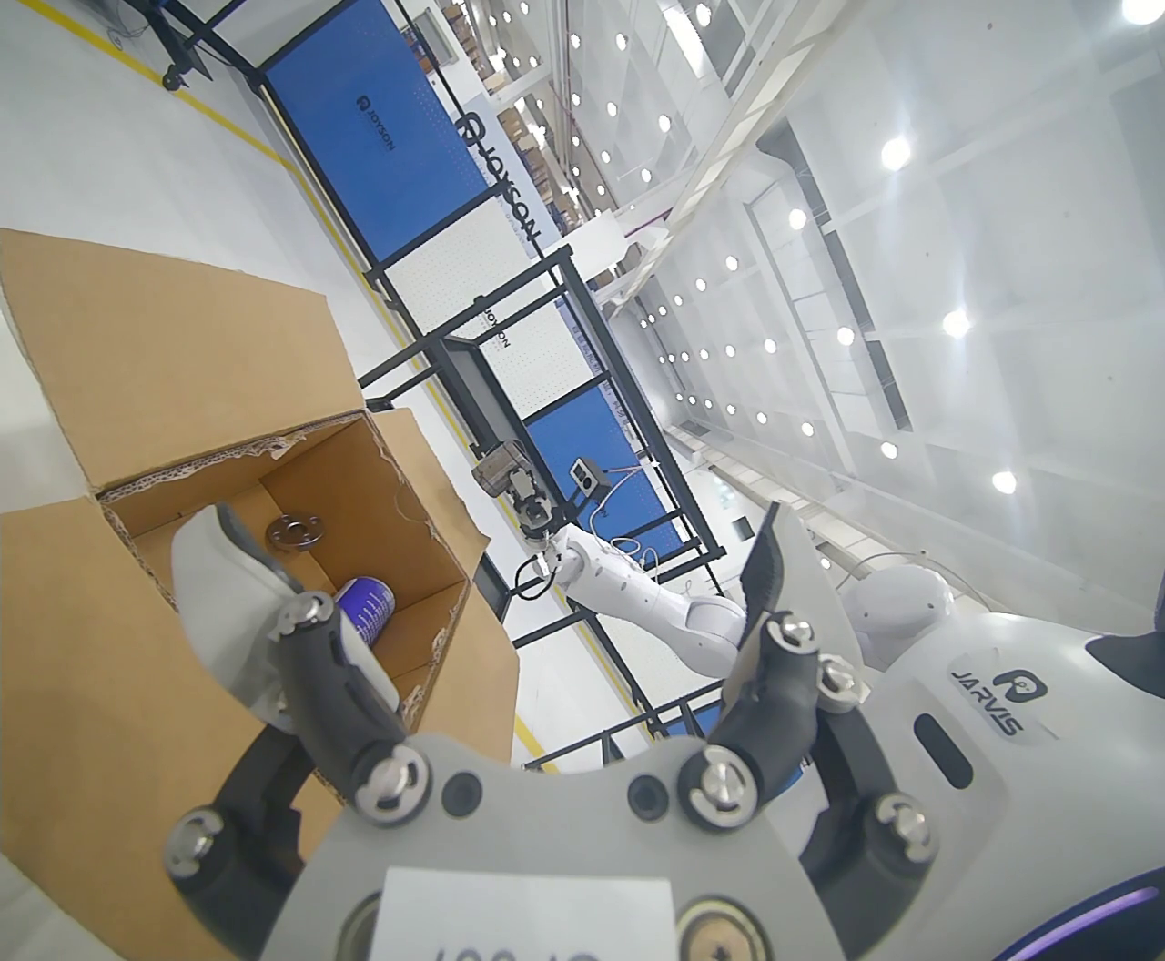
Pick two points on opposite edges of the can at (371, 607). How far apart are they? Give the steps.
Actual span ≈ 6.4 cm
Endpoints: (351, 579), (385, 626)
Span in pixels = √((385 − 351)² + (626 − 579)²) = 58 px
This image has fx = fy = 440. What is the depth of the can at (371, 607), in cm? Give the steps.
Distance = focal length × actual span ÷ span in pixels = 440 × 6.4 ÷ 58 = 48.6 cm
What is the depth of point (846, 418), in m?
5.558
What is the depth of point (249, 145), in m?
2.217
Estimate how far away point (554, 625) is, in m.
1.181
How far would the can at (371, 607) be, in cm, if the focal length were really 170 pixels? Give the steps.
Distance = focal length × actual span ÷ span in pixels = 170 × 6.4 ÷ 58 = 18.8 cm
